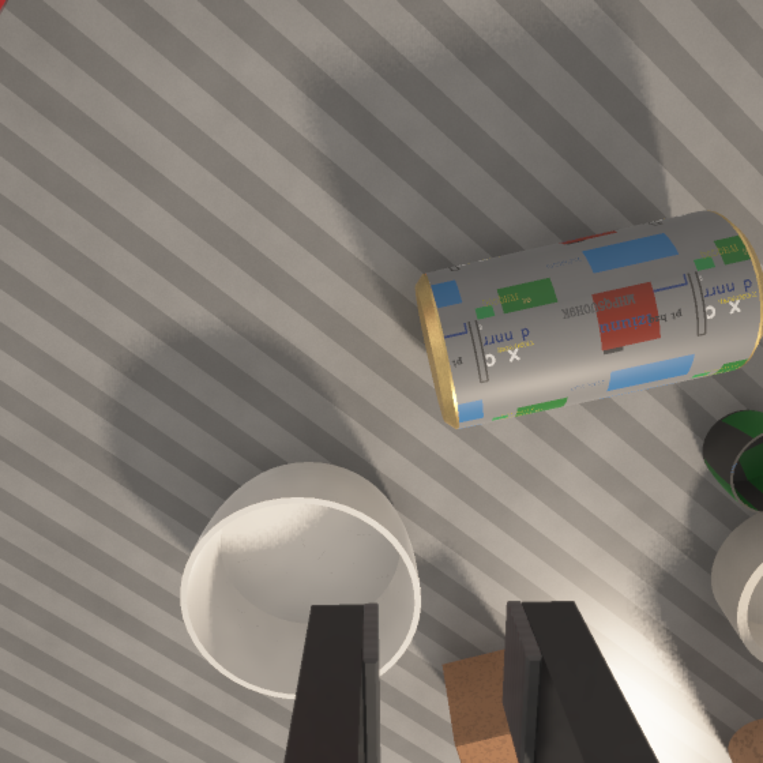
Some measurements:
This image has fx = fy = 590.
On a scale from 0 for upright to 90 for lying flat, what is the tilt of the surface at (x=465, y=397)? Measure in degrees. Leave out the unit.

71

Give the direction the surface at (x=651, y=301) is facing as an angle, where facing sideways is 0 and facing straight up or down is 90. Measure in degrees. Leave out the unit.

73

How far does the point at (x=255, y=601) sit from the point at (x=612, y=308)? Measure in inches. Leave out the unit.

9.2

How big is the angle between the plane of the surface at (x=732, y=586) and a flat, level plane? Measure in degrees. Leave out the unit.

84

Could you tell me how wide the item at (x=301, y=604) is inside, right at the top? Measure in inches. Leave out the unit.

4.0

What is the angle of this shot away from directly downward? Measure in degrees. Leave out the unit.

18

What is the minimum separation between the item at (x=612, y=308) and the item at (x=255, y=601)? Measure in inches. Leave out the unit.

2.0

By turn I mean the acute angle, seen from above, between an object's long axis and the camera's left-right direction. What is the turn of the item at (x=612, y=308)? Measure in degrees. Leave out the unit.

13

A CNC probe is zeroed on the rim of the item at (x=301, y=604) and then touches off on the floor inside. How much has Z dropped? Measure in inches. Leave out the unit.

1.7

